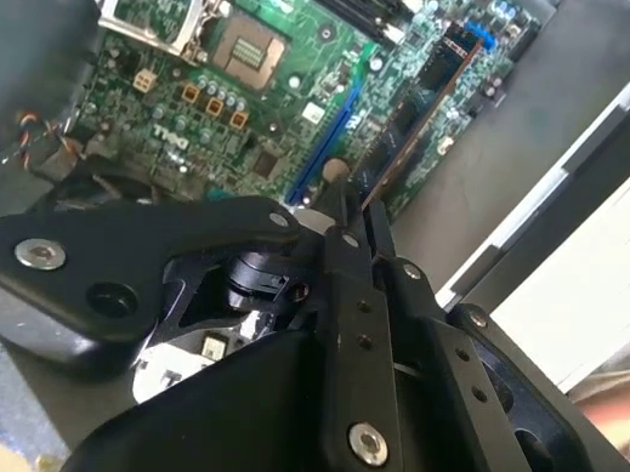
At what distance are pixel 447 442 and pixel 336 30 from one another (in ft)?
0.963

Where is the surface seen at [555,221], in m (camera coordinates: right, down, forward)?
(0.106, -0.006, 0.206)

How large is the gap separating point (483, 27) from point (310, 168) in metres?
0.153

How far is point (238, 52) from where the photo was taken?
0.322m

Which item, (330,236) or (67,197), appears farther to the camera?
(67,197)

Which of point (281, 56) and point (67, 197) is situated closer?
point (67, 197)

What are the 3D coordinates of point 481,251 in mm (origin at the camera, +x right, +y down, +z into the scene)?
(78, 7, 221)

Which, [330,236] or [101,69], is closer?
[330,236]

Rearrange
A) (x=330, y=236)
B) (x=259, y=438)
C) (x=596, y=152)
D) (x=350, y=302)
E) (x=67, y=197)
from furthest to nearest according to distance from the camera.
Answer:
(x=67, y=197) → (x=596, y=152) → (x=330, y=236) → (x=350, y=302) → (x=259, y=438)

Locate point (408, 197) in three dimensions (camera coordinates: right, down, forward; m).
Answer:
(0.074, -0.031, 0.376)

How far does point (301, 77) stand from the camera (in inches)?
13.03

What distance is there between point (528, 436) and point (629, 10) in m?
0.240

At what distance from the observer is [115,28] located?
0.299 metres

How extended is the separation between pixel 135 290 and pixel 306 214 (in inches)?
2.58

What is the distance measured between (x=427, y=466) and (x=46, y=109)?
333 millimetres

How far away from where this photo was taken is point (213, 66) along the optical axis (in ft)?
1.074

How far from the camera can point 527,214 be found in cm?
20.9

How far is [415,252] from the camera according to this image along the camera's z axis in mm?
336

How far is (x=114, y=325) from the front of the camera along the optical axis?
0.067m

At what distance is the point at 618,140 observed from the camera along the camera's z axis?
0.186 meters

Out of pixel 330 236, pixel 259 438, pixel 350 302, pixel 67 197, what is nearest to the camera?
pixel 259 438

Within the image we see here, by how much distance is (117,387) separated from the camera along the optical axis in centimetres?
7.0

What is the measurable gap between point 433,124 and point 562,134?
0.112m
